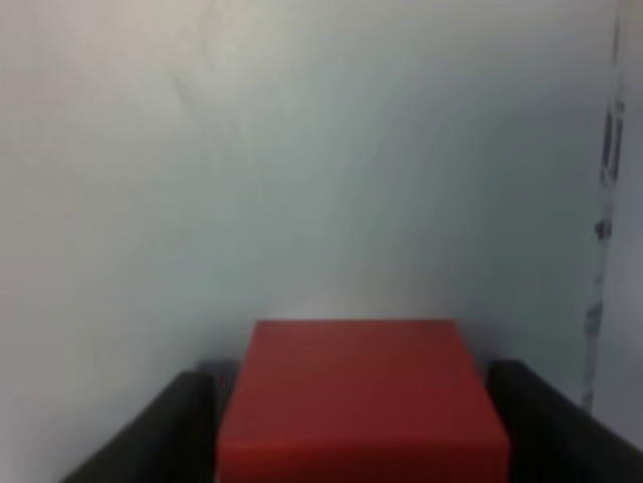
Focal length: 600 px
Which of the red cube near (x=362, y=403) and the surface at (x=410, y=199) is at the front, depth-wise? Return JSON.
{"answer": "red cube near (x=362, y=403)"}

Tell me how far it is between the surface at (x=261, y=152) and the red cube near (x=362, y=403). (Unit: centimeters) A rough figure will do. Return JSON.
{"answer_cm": 5}

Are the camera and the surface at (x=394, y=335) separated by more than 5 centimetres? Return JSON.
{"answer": true}

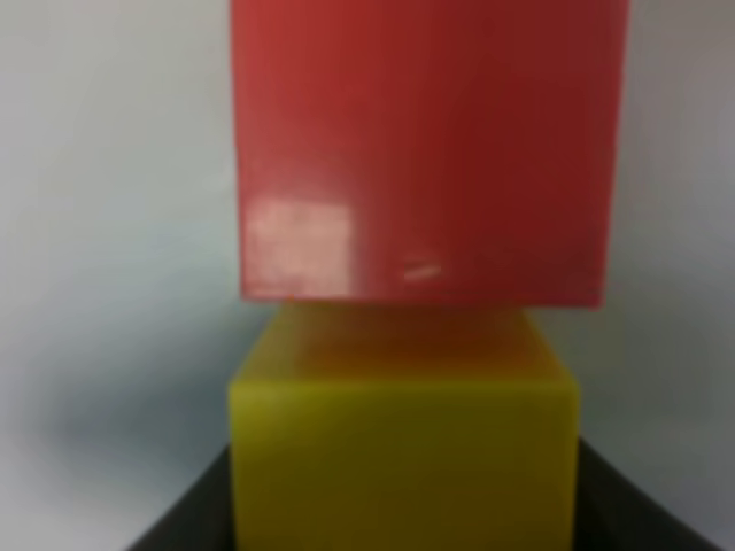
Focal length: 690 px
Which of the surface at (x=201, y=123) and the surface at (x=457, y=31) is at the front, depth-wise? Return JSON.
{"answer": "surface at (x=457, y=31)"}

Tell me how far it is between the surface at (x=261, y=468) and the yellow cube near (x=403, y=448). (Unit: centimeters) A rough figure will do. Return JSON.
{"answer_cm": 2}

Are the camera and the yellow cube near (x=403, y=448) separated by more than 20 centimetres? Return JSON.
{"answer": false}

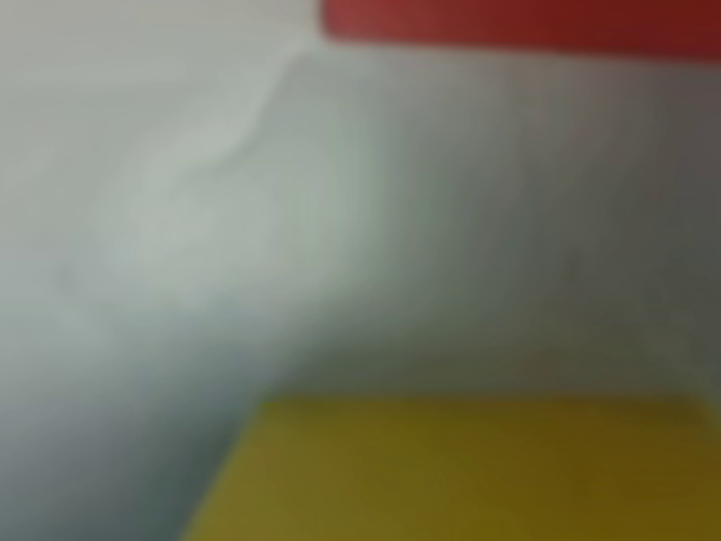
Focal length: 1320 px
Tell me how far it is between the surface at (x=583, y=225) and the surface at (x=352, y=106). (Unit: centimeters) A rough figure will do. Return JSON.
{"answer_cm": 2}

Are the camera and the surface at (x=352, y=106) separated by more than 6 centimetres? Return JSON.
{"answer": true}

